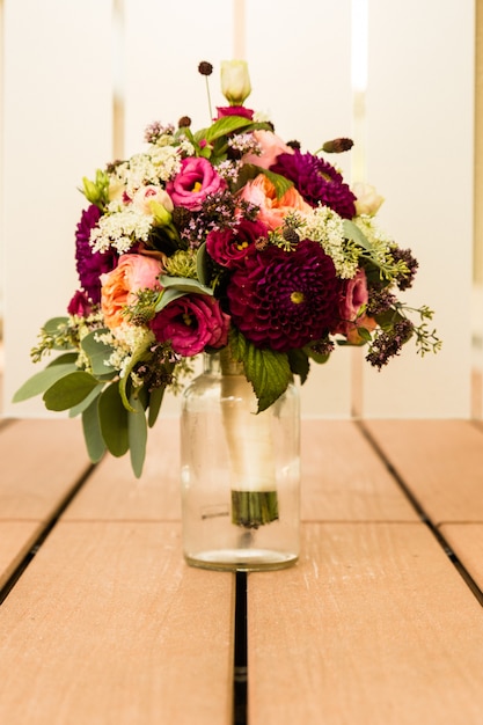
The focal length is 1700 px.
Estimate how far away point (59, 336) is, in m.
1.433
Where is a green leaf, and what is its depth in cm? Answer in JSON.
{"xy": [137, 436], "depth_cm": 141.3}
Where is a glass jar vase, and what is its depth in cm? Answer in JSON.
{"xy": [239, 471], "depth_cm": 139.9}
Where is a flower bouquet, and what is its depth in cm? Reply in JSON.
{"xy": [219, 273], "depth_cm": 132.7}
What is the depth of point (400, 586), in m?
1.373
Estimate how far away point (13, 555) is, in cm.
147.0
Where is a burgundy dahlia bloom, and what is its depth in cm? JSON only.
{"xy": [285, 297], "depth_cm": 129.5}
